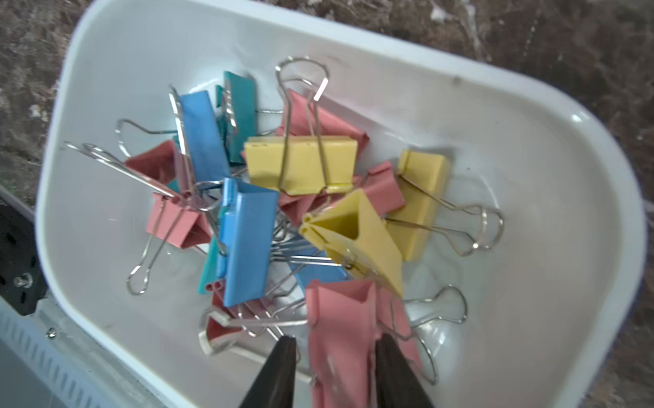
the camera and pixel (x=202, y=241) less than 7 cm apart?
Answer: No.
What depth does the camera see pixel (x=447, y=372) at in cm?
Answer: 14 cm.
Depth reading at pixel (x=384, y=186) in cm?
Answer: 13 cm.
